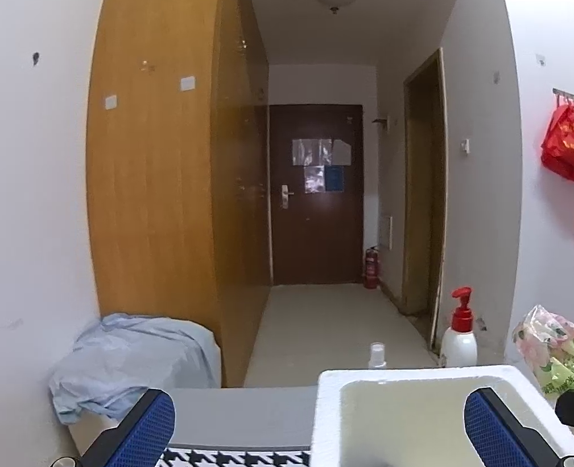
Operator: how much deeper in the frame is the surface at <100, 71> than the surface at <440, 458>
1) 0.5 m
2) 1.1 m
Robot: 2
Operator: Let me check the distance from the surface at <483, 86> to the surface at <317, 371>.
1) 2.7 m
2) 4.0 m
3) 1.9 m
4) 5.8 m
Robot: 3
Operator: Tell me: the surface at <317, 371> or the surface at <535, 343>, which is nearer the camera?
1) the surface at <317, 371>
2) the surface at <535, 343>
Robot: 2
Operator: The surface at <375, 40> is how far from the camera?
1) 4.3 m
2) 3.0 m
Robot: 2
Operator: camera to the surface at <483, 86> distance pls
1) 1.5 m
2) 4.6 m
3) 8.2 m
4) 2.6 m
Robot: 1
